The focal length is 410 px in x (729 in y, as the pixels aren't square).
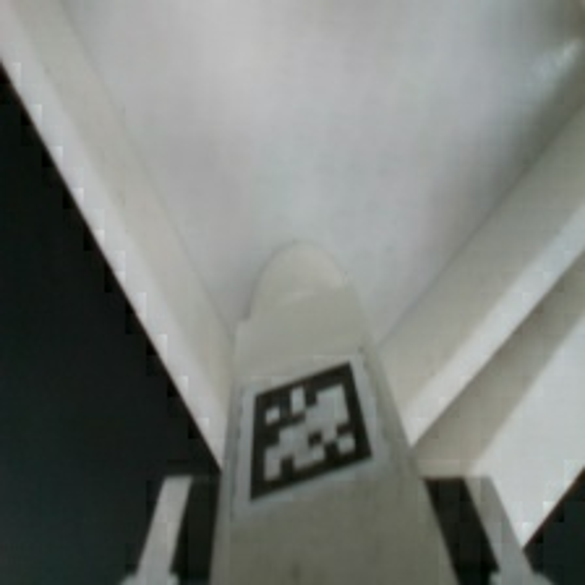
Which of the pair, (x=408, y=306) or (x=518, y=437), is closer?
(x=518, y=437)

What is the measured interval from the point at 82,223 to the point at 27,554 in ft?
0.25

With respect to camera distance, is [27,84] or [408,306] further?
[408,306]

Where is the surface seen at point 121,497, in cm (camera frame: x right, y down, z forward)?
(-6.3, 4.2, 14.8)

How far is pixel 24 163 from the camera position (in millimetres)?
135

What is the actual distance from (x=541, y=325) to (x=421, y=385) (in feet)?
0.11

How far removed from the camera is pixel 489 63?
0.413 ft

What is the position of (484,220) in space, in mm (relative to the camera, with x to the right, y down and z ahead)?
(60, -12, 131)

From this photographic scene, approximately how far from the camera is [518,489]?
4.44 inches

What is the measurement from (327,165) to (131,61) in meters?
0.06

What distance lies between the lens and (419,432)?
0.11 m

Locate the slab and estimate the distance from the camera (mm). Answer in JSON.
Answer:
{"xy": [340, 131], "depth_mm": 129}

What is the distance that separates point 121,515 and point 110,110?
8.1cm

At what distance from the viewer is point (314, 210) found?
0.13m

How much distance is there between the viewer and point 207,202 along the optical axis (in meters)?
0.13

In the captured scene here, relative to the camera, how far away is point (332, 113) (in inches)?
5.06

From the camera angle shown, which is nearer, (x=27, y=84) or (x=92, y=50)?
(x=27, y=84)

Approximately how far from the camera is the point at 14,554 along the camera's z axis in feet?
0.50
